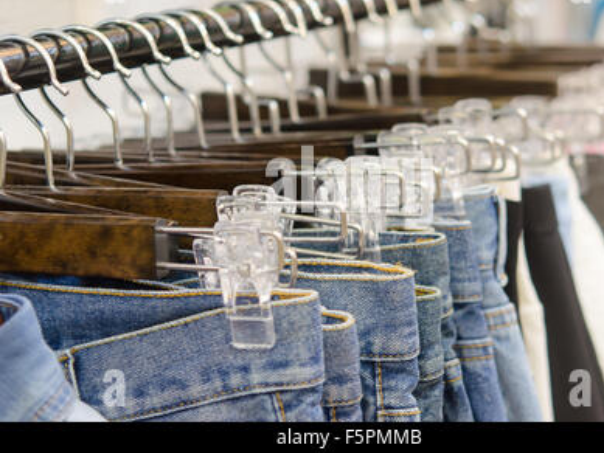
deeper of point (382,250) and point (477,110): point (477,110)
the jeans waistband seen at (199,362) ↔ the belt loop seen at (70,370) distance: 0.077 m
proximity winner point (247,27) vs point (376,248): point (376,248)
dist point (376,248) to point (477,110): 0.269 m
